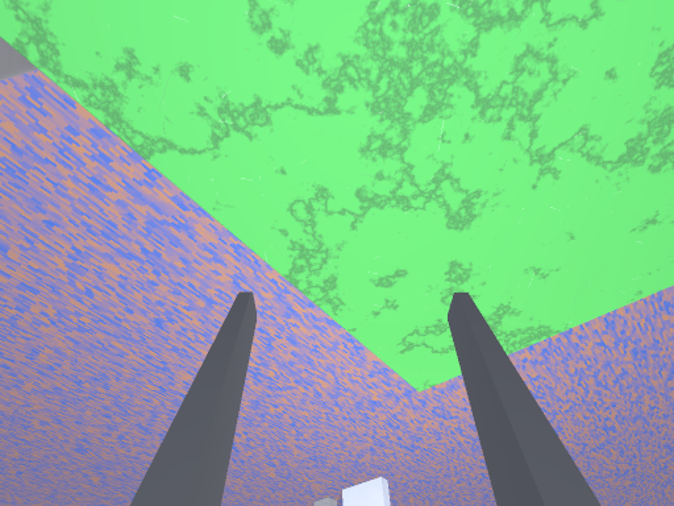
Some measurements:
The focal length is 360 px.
Quick one: depth of pixel (228, 107), in centimeters? Leave out the unit. 26
Give me the depth of pixel (88, 465). Answer in centimeters. Leave out the unit. 201
What's the as-the-crow-flies distance from pixel (531, 78) to pixel (271, 364), in centimeters? Leave out the unit. 142
From the camera, how far is pixel (417, 444), in centimeters? Leave out the unit. 191
